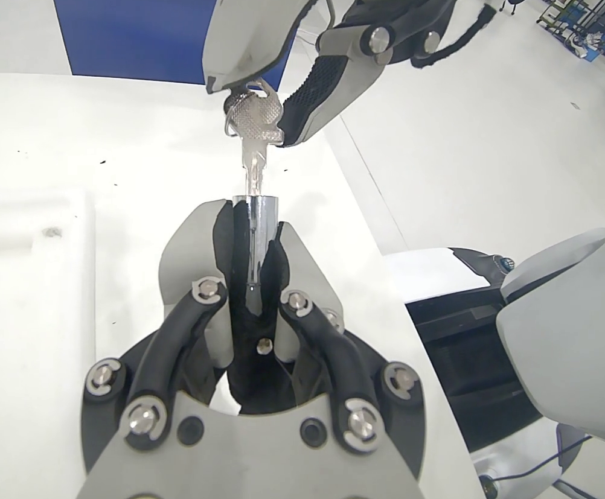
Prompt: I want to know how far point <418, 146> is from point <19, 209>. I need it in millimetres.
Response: 1990

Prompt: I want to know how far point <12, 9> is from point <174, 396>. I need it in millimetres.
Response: 2355

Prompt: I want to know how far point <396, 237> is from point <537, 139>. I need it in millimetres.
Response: 2087

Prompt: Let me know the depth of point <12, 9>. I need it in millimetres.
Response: 1167

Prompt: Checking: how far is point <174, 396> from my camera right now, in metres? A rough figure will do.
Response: 0.06

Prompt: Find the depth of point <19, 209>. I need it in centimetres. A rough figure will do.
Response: 24

